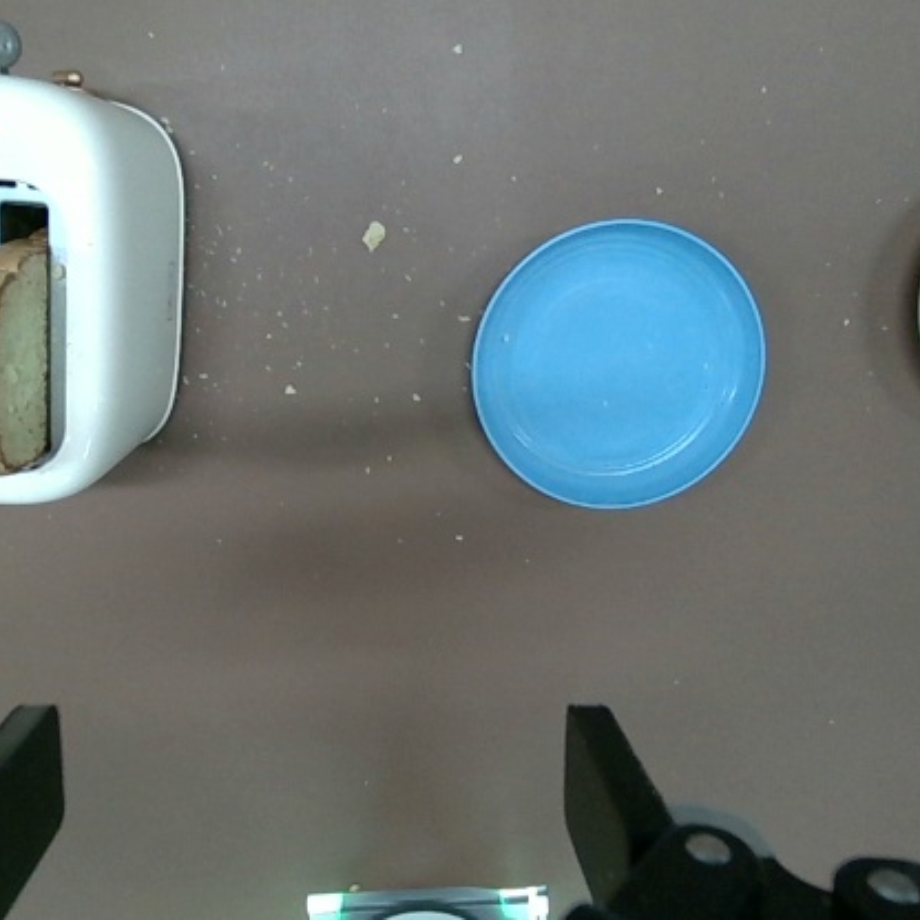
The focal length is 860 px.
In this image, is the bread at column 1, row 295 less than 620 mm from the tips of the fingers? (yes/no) Yes
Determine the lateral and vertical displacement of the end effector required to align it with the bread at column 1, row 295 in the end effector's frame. 152 mm to the left, then 89 mm up
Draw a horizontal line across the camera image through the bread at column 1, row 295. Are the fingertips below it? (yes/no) Yes
